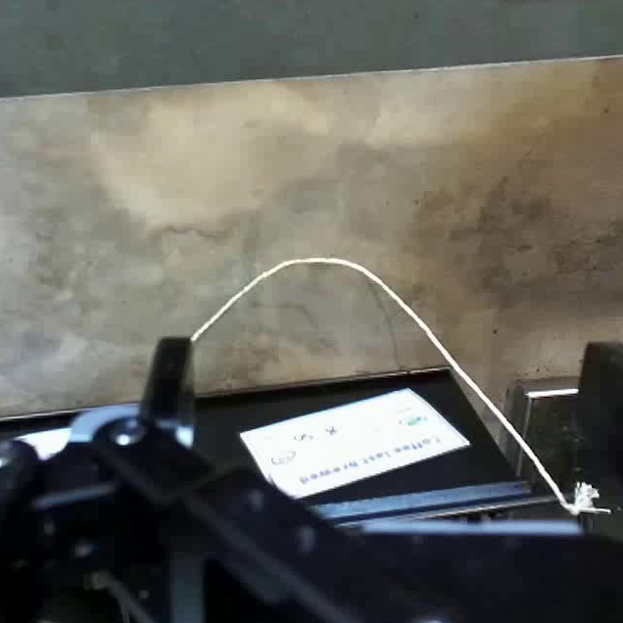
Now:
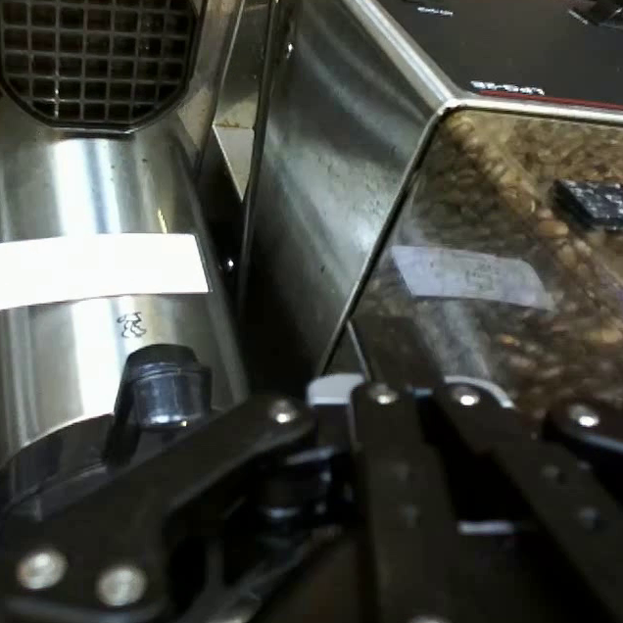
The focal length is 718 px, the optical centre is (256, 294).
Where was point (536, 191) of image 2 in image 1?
out of view
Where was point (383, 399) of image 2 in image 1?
on the gripper
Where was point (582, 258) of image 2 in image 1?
out of view
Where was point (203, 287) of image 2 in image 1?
out of view
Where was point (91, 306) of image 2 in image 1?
out of view
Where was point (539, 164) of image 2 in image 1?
out of view
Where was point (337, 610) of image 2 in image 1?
on the gripper
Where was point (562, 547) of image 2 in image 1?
on the gripper
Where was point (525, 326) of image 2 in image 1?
out of view
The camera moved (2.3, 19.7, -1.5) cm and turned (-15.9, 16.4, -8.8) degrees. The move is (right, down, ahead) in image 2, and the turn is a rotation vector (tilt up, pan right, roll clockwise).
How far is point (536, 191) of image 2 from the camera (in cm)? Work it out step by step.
Same point in image 1: out of view, so can't triangulate
Depth ~ 22.2 cm
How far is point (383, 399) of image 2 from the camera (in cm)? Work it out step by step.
Same point in image 1: it moves with the camera, so can't triangulate
Depth ~ 12.6 cm
